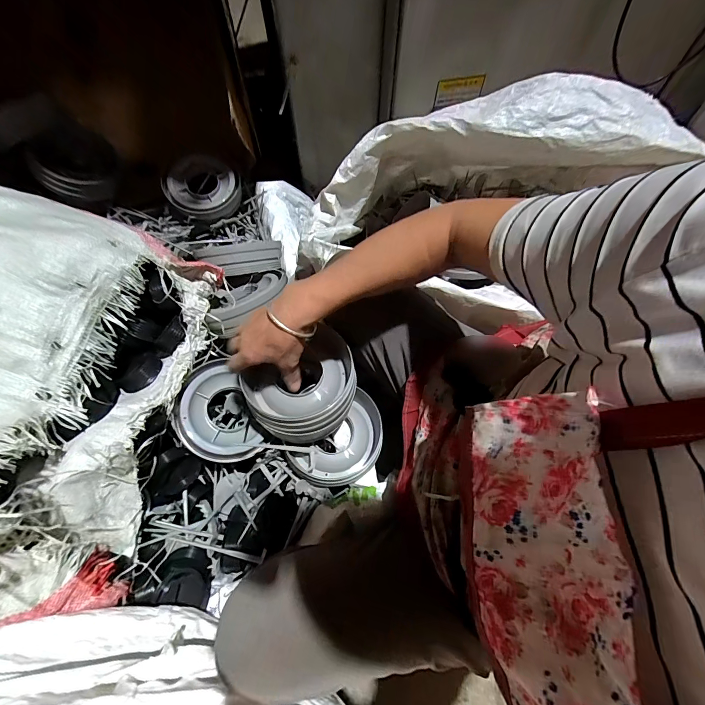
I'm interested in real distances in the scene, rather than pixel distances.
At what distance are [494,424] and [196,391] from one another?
1.452 ft

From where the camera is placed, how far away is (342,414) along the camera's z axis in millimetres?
548

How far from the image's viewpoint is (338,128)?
111.2cm

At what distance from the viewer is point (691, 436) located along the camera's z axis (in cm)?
16.2

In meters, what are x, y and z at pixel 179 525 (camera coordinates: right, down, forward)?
(-0.275, 0.276, 0.548)

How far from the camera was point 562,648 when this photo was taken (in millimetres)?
207

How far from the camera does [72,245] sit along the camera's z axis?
461mm

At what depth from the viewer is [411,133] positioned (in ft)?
1.96

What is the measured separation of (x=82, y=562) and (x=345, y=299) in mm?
439

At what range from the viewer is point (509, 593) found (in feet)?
0.81

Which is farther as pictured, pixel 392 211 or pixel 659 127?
pixel 392 211

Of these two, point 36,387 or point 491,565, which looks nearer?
point 491,565

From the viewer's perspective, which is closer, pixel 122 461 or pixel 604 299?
pixel 604 299

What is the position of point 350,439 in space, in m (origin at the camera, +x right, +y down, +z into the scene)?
(-0.003, 0.145, 0.577)

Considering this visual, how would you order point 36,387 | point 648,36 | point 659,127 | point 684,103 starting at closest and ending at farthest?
point 36,387 < point 659,127 < point 648,36 < point 684,103

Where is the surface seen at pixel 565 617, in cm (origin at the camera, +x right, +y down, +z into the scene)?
(13.1, 16.3, 21.2)

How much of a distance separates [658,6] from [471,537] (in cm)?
93.1

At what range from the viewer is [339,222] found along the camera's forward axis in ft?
2.36

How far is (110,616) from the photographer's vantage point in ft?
1.32

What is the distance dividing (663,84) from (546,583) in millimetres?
1063

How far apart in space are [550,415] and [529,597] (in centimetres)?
12.5

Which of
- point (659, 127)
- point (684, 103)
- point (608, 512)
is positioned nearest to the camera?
point (608, 512)

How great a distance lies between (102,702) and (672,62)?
1.35 meters
